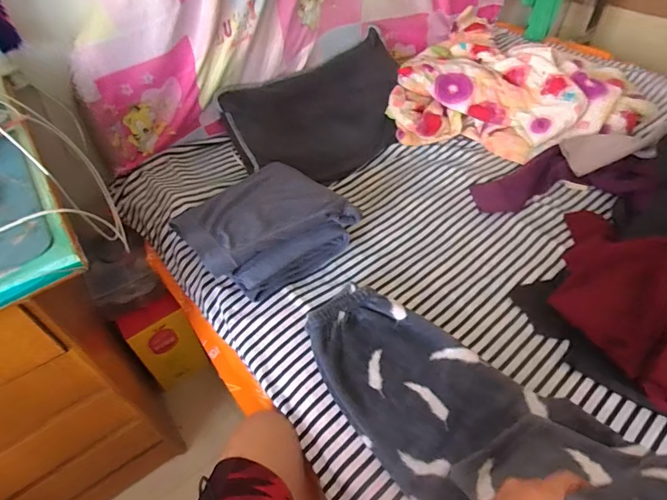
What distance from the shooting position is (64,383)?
618mm

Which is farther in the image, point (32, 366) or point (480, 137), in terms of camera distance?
point (480, 137)

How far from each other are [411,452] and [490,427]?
12.4 centimetres

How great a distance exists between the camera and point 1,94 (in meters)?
0.707

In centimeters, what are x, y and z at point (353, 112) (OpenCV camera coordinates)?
(5.1, -37.8, 110.7)

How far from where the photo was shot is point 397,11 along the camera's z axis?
1277 mm

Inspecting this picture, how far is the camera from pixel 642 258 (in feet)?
2.345

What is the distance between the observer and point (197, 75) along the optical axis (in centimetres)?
97.8

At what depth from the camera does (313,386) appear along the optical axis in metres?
0.669

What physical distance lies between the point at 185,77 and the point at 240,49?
6.28 inches

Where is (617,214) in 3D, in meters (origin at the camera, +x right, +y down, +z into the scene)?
(0.624, -0.079, 0.937)

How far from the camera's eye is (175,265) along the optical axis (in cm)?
86.6

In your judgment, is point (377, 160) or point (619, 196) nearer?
point (619, 196)

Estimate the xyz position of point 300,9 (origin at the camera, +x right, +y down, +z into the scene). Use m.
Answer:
(-0.092, -0.651, 1.076)

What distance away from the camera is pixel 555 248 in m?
0.902

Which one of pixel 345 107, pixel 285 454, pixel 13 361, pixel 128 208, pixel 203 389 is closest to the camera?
pixel 13 361

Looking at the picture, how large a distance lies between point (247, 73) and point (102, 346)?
783 mm

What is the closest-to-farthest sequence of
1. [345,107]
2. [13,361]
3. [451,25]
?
[13,361] → [345,107] → [451,25]

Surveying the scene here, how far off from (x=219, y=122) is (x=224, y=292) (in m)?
0.555

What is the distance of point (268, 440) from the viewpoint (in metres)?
0.624

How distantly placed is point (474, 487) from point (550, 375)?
288 mm

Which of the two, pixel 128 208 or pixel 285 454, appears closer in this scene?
pixel 285 454

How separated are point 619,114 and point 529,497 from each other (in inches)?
42.99
